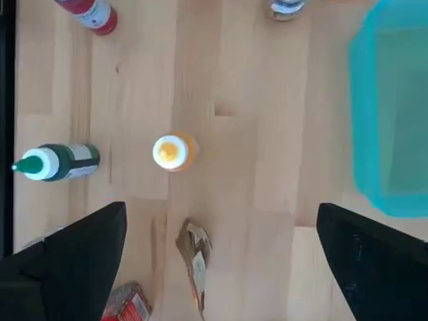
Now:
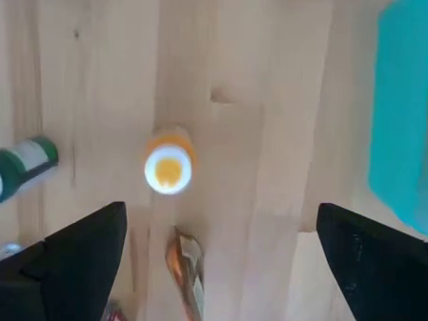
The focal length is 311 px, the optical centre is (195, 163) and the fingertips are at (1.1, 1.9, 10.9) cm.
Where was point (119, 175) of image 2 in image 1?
[144, 175]
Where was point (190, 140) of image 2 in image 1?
[198, 145]
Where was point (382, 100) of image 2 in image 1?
[356, 110]
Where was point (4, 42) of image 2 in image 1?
[68, 77]
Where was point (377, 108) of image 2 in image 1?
[354, 117]
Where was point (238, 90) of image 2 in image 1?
[236, 105]
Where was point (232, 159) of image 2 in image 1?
[233, 161]
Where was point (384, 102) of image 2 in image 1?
[357, 111]
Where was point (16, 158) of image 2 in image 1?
[70, 150]
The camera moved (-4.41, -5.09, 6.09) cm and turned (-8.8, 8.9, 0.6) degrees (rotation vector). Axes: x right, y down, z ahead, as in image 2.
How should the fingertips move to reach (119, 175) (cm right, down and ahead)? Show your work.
Same point in image 1: (144, 175)
Lens distortion: small
Corrected for the turn = (144, 175) rotated by (8.8, -8.9, -0.6) degrees = (92, 127)
Disparity in y = 127 - 175 = -48 px
Pixels from centre = 127 - 163 = -36 px
Depth = (focal length × move down - pixels from centre × move ahead) / disparity = (311 × (-5.09) - (-36) × 6.09) / (-48) = (-1582.99 - (-219.24)) / (-48) = -1363.75 / (-48) = 28.4 cm
Right of the camera = (x - centre x) × depth / focal length = (119 - 195) × 28.4 / 311 = -6.9 cm
Down from the camera = (y - centre y) × depth / focal length = (175 - 163) × 28.4 / 311 = 1.1 cm
From the fingertips = (right, down, depth) - fingertips = (-6.9, 1.1, 28.4) - (1.1, 1.9, 10.9) = (-8.0, -0.8, 17.5) cm
Would the fingertips close on that exact spot? no
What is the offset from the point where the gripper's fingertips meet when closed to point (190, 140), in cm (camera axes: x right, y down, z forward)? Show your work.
Same point in image 1: (198, 145)
Lens distortion: small
Corrected for the turn = (198, 145) rotated by (8.8, -8.9, -0.6) degrees = (148, 96)
Disparity in y = 96 - 140 = -44 px
Pixels from centre = 96 - 163 = -67 px
Depth = (focal length × move down - pixels from centre × move ahead) / disparity = (311 × (-5.09) - (-67) × 6.09) / (-44) = (-1582.99 - (-408.03)) / (-44) = -1174.96 / (-44) = 26.7 cm
Right of the camera = (x - centre x) × depth / focal length = (190 - 195) × 26.7 / 311 = -0.4 cm
Down from the camera = (y - centre y) × depth / focal length = (140 - 163) × 26.7 / 311 = -2.0 cm
From the fingertips = (right, down, depth) - fingertips = (-0.4, -2.0, 26.7) - (1.1, 1.9, 10.9) = (-1.5, -3.9, 15.8) cm
Would the fingertips close on that exact spot? no
